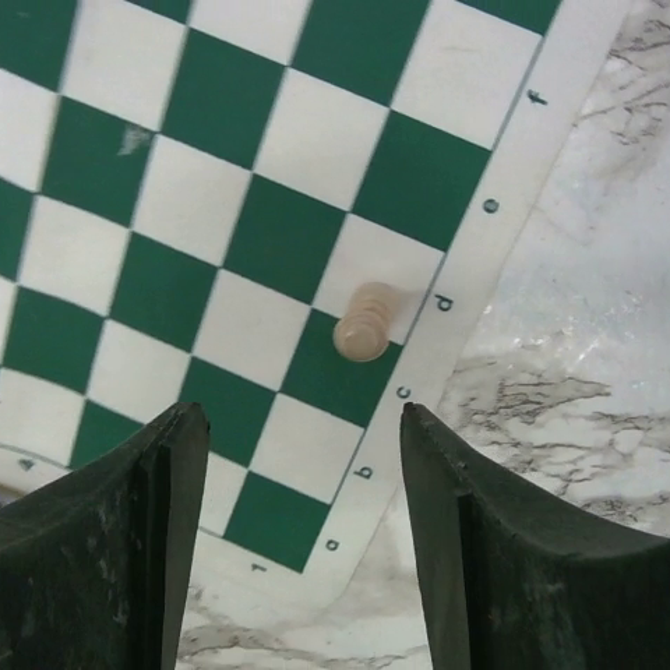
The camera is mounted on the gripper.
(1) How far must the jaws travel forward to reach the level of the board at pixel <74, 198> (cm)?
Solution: 10.4 cm
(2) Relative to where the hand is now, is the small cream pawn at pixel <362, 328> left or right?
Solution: right
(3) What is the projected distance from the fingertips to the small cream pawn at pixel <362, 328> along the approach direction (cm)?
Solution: 3.5 cm
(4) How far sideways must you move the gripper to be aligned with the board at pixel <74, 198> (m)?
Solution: left 0.088 m
